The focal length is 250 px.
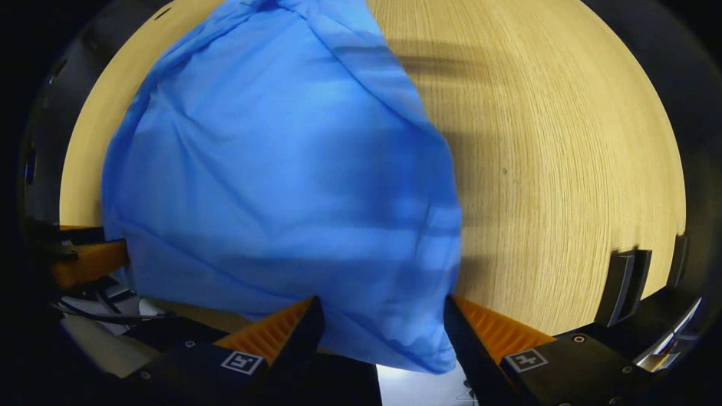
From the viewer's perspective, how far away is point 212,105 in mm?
149

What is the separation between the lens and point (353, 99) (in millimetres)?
140

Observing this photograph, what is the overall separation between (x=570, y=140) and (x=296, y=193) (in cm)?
19.5

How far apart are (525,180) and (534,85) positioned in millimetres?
92

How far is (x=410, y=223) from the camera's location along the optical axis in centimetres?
13.2

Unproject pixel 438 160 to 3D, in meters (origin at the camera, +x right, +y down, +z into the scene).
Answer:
(0.044, -0.027, 0.132)

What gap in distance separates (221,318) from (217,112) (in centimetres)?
17.8

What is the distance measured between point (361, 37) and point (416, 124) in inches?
3.81

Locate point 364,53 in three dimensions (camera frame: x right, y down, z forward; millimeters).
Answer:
(0, -119, 142)

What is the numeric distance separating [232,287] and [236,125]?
4.90 inches

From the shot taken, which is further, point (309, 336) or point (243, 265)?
point (243, 265)

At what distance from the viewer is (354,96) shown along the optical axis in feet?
0.459

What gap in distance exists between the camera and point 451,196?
0.130 m

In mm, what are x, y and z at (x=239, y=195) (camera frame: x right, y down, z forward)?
(-78, -5, 144)

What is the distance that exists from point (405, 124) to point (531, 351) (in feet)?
0.479

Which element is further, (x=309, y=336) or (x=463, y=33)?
(x=463, y=33)

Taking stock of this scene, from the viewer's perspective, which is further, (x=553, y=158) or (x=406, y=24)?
(x=406, y=24)

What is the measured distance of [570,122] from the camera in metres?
0.125

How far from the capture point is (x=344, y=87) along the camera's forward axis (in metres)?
0.141

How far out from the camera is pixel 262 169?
0.142 metres

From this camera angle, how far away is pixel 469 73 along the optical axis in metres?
0.139
